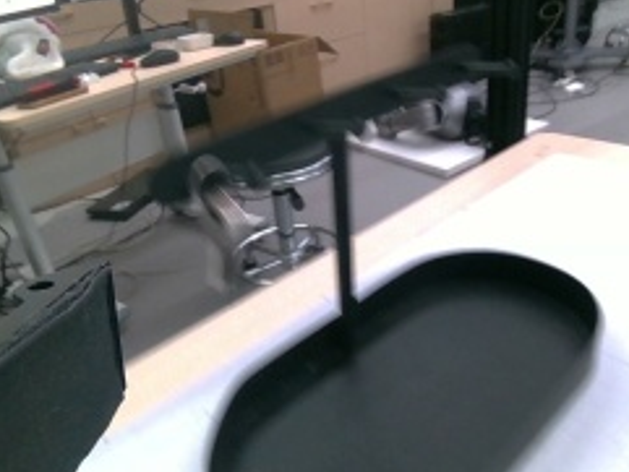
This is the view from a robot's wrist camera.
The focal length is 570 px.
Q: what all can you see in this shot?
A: A black oval tray with a post and crossbar on a table, a dark object at the left edge, and behind them a stool, a cardboard box, a desk with clutter and cables on the floor.
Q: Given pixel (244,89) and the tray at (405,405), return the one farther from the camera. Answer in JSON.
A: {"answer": "pixel (244,89)"}
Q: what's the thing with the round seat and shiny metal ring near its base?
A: A stool
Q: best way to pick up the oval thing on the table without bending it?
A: Grip it gently by its raised rim or the upright post and lift it slowly, keeping it level.
